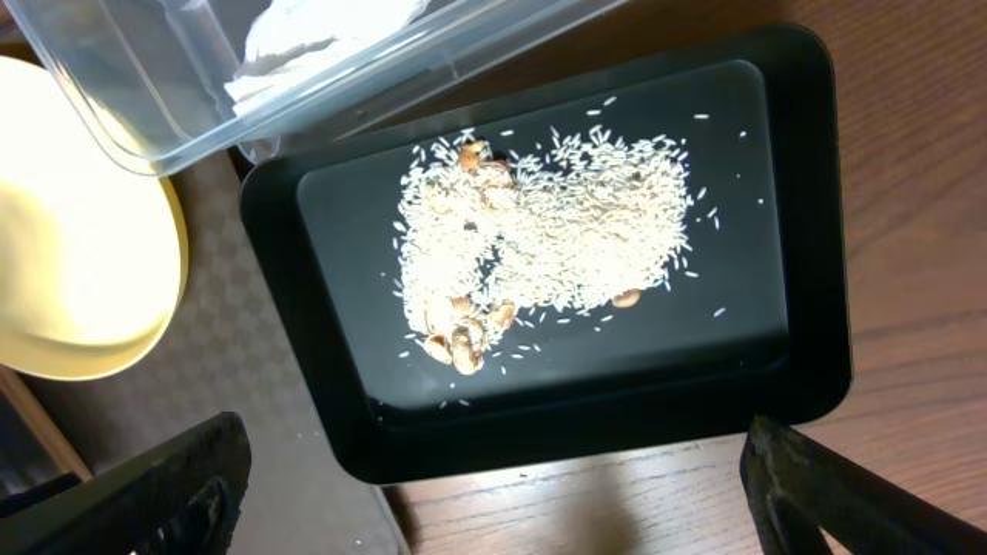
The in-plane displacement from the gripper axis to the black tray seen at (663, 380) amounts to 10.1cm right and 10.5cm down.
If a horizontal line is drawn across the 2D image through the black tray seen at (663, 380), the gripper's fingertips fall below it.
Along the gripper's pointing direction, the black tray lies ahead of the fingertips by 16.8cm.
